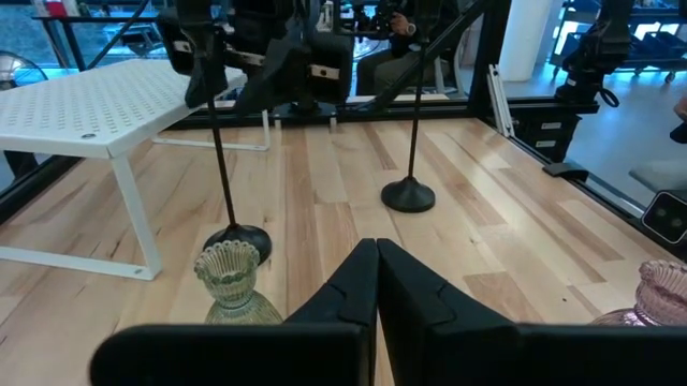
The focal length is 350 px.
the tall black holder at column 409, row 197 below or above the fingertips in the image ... Above
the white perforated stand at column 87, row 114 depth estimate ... 31 centimetres
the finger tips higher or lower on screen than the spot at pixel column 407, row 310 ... Higher
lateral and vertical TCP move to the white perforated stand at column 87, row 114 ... Left 25 centimetres and up 2 centimetres
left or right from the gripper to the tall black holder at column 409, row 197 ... Right
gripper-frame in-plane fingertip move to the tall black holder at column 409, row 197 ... Right 7 centimetres and down 9 centimetres
